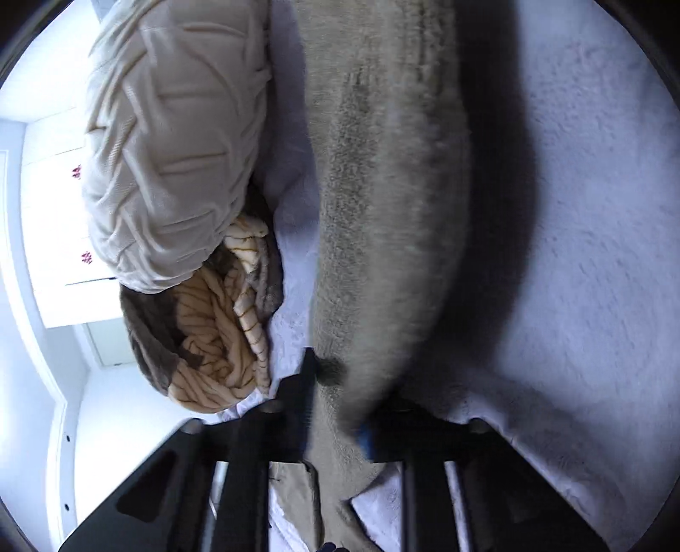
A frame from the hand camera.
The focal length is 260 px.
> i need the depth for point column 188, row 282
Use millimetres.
approximately 375 mm
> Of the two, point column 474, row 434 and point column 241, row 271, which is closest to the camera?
point column 474, row 434
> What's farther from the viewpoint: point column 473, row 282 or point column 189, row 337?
point column 189, row 337
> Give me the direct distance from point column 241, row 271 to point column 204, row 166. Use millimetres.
approximately 290 mm
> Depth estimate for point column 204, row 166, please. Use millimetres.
approximately 116 mm
